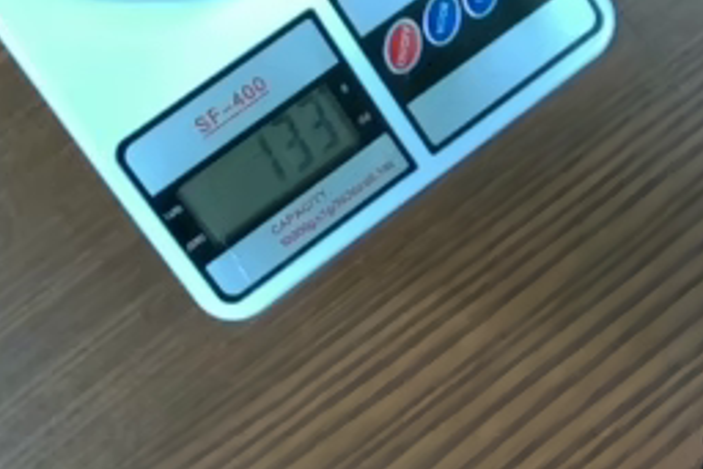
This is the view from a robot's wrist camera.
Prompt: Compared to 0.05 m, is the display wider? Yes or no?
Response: No.

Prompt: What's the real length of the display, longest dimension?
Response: Approximately 0.050 m.

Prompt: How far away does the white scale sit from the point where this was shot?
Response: Approximately 0.253 m.

